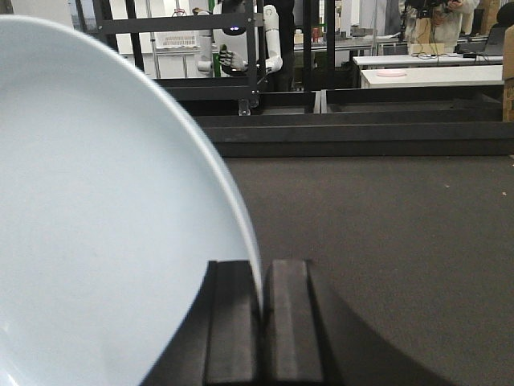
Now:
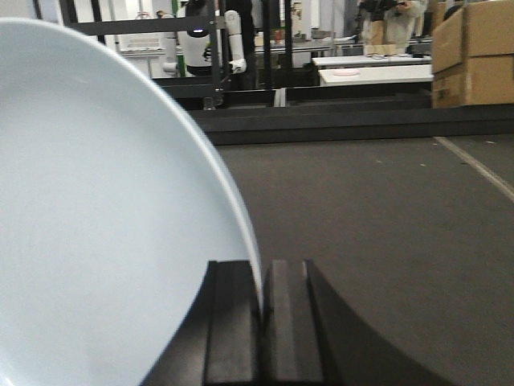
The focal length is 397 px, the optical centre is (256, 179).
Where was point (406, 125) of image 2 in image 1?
[472, 139]
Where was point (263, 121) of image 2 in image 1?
[305, 132]
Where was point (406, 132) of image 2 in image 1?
[472, 148]
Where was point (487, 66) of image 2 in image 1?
out of view
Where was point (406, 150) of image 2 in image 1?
[474, 171]
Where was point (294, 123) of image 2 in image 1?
[340, 134]
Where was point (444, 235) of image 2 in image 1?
out of view
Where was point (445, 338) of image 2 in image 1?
out of view
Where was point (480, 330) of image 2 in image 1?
out of view
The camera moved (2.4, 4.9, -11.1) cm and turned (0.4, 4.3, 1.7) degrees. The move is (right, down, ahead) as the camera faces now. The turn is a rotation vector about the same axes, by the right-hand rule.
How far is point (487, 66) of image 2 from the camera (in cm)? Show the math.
Match in image 1: out of view, so can't triangulate
Estimated depth ≈ 101.6 cm
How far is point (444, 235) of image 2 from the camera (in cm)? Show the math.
Match in image 1: out of view, so can't triangulate
Estimated depth ≈ 64.4 cm
